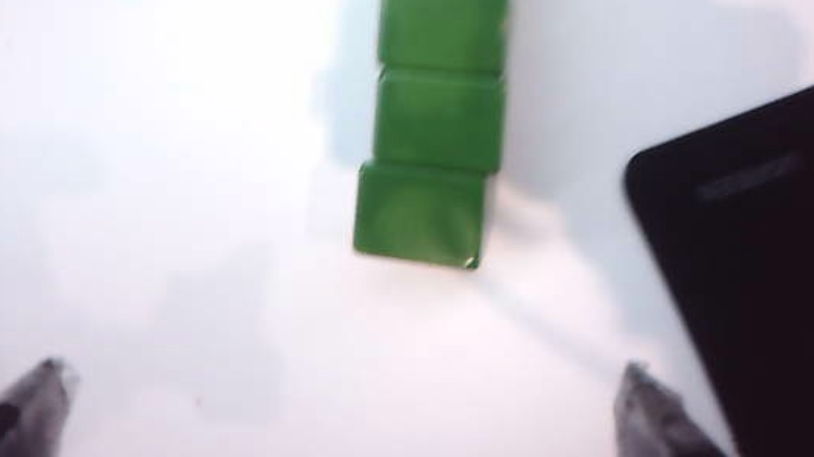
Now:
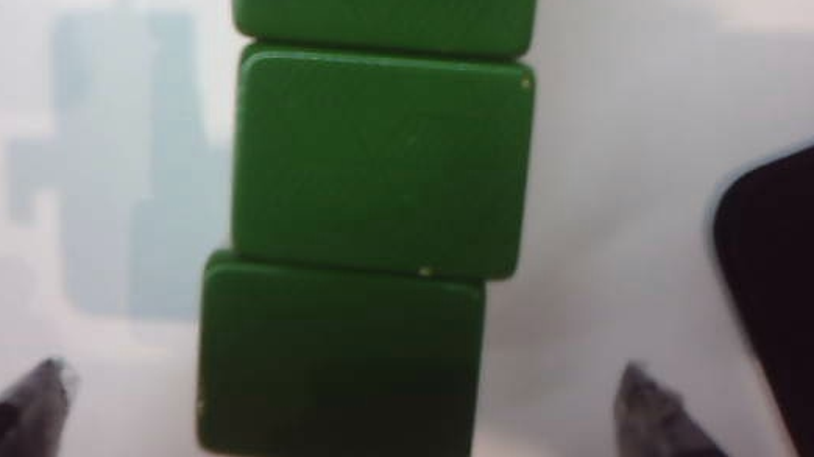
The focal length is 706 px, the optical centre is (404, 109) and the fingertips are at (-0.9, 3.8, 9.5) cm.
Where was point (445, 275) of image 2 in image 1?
[466, 168]
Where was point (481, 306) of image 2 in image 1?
[483, 185]
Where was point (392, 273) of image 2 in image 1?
[442, 168]
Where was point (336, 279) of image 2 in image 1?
[418, 171]
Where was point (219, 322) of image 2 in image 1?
[365, 193]
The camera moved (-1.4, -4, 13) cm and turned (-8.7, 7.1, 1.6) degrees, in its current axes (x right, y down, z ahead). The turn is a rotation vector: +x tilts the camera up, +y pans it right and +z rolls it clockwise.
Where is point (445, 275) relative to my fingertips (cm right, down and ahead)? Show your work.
Match in image 1: (466, 168)
Lens distortion: small
With the camera's turn undone = (466, 168) rotated by (8.7, -7.1, -1.6) degrees = (378, 60)
Disparity in y = 60 - 275 = -215 px
Pixels from centre = 60 - 109 = -49 px
Depth = (focal length * move down - pixels from centre * move ahead) / disparity = (706 * (-4) - (-49) * 13) / (-215) = (-2824 - (-637)) / (-215) = -2187 / (-215) = 10.2 cm
Right of the camera = (x - centre x) * depth / focal length = (445 - 404) * 10.2 / 706 = 0.6 cm
Down from the camera = (y - centre y) * depth / focal length = (275 - 109) * 10.2 / 706 = 2.4 cm
From the fingertips = (right, down, depth) - fingertips = (0.6, 2.4, 10.2) - (-0.9, 3.8, 9.5) = (1.5, -1.4, 0.7) cm
Would closing now pinch that exact spot? maybe
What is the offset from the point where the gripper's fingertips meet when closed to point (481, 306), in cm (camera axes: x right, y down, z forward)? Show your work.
Match in image 1: (483, 185)
Lens distortion: small
With the camera's turn undone = (483, 185) rotated by (8.7, -7.1, -1.6) degrees = (395, 76)
Disparity in y = 76 - 306 = -230 px
Pixels from centre = 76 - 109 = -33 px
Depth = (focal length * move down - pixels from centre * move ahead) / disparity = (706 * (-4) - (-33) * 13) / (-230) = (-2824 - (-429)) / (-230) = -2395 / (-230) = 10.4 cm
Right of the camera = (x - centre x) * depth / focal length = (481 - 404) * 10.4 / 706 = 1.1 cm
Down from the camera = (y - centre y) * depth / focal length = (306 - 109) * 10.4 / 706 = 2.9 cm
From the fingertips = (right, down, depth) - fingertips = (1.1, 2.9, 10.4) - (-0.9, 3.8, 9.5) = (2.0, -0.9, 0.9) cm
Would closing now pinch that exact spot? maybe
